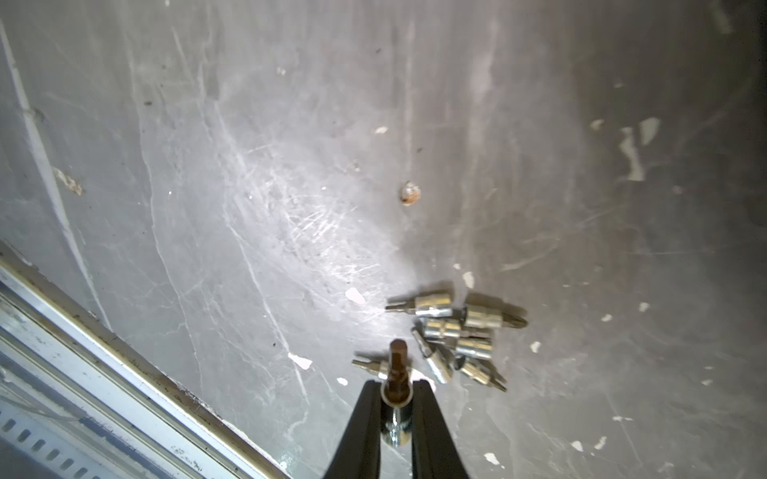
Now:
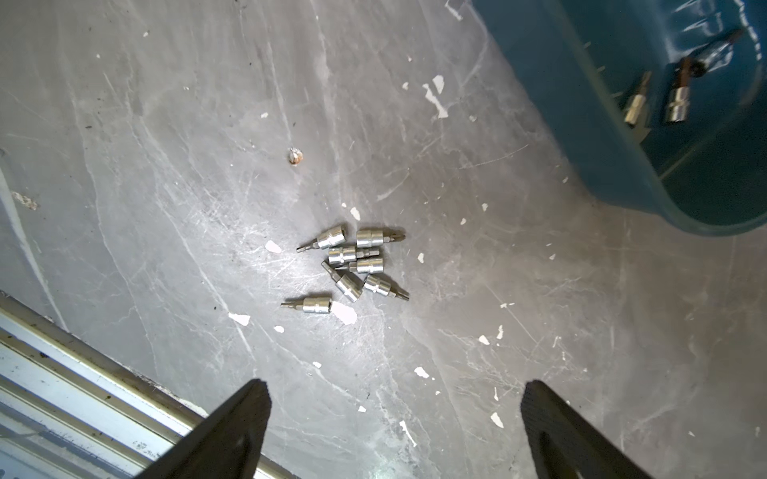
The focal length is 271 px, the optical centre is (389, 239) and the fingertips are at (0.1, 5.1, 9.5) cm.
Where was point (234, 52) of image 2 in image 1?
[359, 28]
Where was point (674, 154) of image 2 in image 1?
out of view
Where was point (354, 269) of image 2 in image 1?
[453, 347]
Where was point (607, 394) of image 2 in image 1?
out of view
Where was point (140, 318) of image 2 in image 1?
[190, 336]
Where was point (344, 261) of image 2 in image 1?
[443, 336]
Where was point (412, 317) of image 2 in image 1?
[501, 404]
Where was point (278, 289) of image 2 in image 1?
[350, 341]
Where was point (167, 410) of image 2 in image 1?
[208, 426]
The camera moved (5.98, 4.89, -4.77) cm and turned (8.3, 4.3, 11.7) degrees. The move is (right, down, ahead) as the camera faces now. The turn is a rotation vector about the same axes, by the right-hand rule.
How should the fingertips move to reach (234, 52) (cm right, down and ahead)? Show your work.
Match in image 1: (359, 28)
Lens distortion: small
Without the rotation = (359, 28) rotated by (-8.3, -4.3, -11.7) degrees = (307, 93)
Parallax in x = 307 - 234 = 73 px
Pixels from centre = 307 - 389 = -82 px
Depth = (focal length * move right - pixels from centre * move ahead) / parallax = (271 * 5.98 - (-82) * (-4.77)) / 73 = (1620.58 - 391.14) / 73 = 1229.44 / 73 = 16.8 cm
Right of the camera ~ -9.7 cm
Down from the camera ~ -10.9 cm
From the fingertips = (right, down, depth) - fingertips = (-9.7, -10.9, 16.8) - (0.1, 5.1, 9.5) = (-9.8, -16.0, 7.3) cm
Would the fingertips close on that exact spot? no
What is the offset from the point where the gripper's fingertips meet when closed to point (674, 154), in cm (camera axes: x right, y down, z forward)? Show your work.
Match in image 1: out of view, so can't triangulate
Estimated depth ~ 18.9 cm
Right of the camera ~ 19.9 cm
Down from the camera ~ -5.6 cm
From the fingertips = (right, down, depth) - fingertips = (19.9, -5.6, 18.9) - (0.1, 5.1, 9.5) = (19.8, -10.7, 9.4) cm
Would the fingertips close on that exact spot? no
